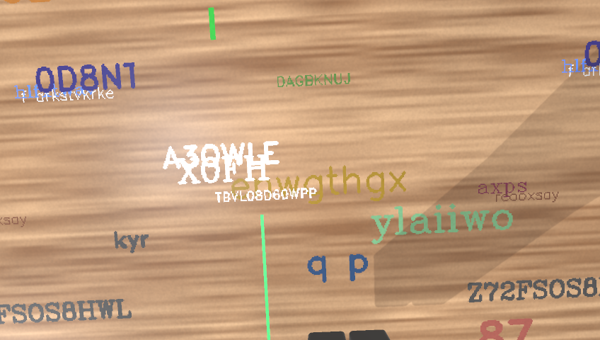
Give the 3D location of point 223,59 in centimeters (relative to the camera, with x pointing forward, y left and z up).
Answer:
(12.1, 2.1, 3.1)

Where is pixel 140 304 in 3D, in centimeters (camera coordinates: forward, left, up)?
(12.7, 4.7, -3.9)

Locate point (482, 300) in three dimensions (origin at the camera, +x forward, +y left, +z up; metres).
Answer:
(0.128, -0.054, -0.038)

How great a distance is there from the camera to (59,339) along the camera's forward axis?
0.421 ft

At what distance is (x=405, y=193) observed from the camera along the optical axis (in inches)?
4.90

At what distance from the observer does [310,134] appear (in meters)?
0.123

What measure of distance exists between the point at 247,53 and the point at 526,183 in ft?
0.286

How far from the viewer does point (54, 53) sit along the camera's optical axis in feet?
0.395

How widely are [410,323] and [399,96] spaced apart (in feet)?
0.217

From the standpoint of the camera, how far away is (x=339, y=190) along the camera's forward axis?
124mm

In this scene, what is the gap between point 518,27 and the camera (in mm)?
120

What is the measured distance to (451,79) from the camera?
0.398 ft

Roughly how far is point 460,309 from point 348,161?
5.5cm

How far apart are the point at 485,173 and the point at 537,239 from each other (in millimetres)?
25

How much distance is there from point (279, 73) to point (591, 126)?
89 mm

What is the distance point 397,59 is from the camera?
12.1cm

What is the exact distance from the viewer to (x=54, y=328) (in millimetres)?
128

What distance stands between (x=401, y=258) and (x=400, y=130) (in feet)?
0.122
